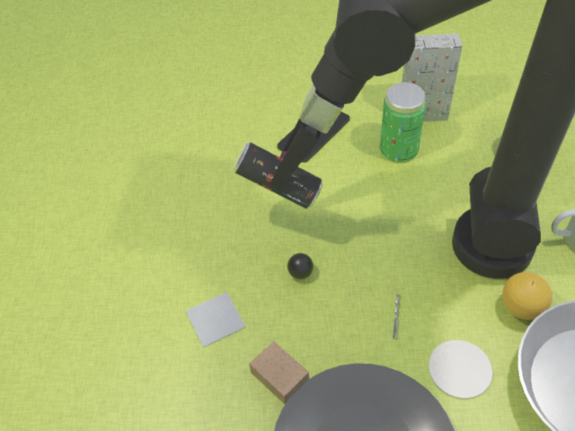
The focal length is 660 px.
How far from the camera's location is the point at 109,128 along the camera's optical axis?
4.315 feet

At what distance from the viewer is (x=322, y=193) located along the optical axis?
118.4 cm

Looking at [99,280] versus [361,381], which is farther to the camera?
[99,280]

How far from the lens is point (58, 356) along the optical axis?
1.009m

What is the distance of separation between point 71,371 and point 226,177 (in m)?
0.436

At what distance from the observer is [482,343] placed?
988 millimetres

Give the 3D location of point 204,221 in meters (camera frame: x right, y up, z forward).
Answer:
(-0.146, -0.010, 1.158)

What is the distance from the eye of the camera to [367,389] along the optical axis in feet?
3.090

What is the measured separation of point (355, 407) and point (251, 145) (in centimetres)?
41.0

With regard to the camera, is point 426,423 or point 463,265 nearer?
point 426,423

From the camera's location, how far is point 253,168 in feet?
3.252

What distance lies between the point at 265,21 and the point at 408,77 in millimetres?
455

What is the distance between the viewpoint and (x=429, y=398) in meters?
0.918

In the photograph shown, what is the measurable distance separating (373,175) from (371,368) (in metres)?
0.390

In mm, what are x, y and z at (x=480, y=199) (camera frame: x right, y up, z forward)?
(293, 24, 1003)

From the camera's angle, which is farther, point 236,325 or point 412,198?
point 412,198

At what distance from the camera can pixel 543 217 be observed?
3.697ft
